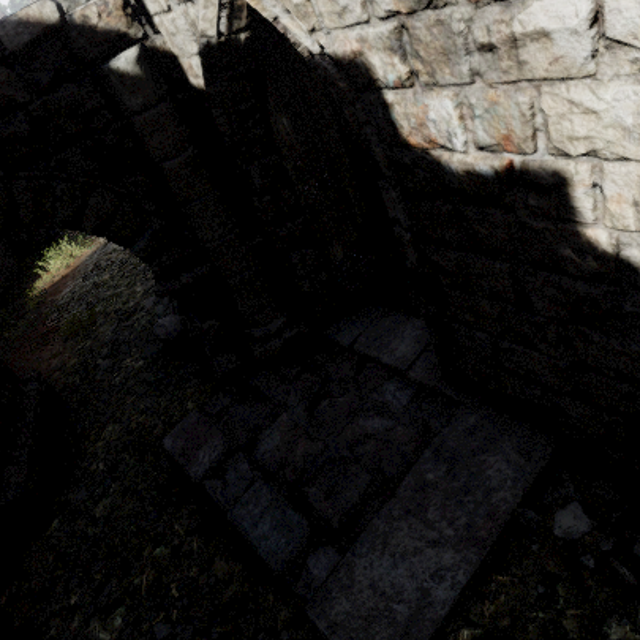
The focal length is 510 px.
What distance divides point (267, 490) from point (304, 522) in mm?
508

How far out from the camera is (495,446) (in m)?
4.66

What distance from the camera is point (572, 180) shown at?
2.72 metres

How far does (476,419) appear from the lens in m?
4.89

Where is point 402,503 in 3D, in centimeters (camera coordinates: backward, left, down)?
(-458, -66, 151)

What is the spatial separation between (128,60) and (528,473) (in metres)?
4.84

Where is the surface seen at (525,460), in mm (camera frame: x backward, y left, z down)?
(-4492, -1642, 1111)

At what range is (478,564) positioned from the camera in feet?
13.6

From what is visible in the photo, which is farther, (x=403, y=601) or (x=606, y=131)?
(x=403, y=601)

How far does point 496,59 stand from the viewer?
249cm

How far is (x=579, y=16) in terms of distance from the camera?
2.13 meters

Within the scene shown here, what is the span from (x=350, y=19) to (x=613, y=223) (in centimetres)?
185

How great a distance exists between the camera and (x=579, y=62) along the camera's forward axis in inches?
89.1

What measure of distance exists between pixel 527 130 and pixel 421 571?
3257 mm

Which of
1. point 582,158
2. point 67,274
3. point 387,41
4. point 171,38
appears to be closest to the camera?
point 582,158

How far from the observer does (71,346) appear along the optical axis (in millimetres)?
9631

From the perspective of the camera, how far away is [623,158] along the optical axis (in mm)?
2466

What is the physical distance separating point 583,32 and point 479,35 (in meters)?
0.48

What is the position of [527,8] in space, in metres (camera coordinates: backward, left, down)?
(-2.23, -0.92, -1.40)

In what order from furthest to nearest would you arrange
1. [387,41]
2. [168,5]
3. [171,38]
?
1. [171,38]
2. [168,5]
3. [387,41]

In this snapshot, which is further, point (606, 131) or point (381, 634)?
point (381, 634)

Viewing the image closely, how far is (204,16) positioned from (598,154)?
9.69 feet

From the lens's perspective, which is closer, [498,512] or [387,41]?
[387,41]
